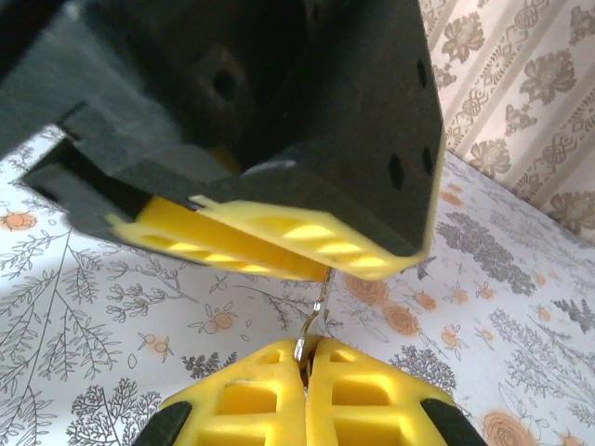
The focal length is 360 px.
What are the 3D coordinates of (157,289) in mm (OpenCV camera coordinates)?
(-100, 47, 254)

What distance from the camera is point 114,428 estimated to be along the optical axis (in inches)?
7.28

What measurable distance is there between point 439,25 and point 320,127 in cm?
66.8

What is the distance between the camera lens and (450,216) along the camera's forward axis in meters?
0.450

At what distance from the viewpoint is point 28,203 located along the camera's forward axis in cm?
27.9

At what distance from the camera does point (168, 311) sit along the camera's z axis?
0.244 metres

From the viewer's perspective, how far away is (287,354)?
0.271ft

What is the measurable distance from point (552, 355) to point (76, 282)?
38.8 centimetres

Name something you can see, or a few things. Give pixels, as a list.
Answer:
- thin silvery key (313, 321)

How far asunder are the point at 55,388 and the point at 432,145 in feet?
0.729

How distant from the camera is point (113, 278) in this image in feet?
0.823

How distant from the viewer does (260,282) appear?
0.936ft

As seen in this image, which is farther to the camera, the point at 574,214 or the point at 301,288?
the point at 574,214

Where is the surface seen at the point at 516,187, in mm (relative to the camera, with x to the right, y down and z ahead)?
(339, -56, 565)

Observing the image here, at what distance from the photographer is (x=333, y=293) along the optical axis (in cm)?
29.9

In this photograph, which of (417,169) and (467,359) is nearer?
(417,169)

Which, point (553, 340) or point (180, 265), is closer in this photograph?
point (180, 265)

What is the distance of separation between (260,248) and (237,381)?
0.027m
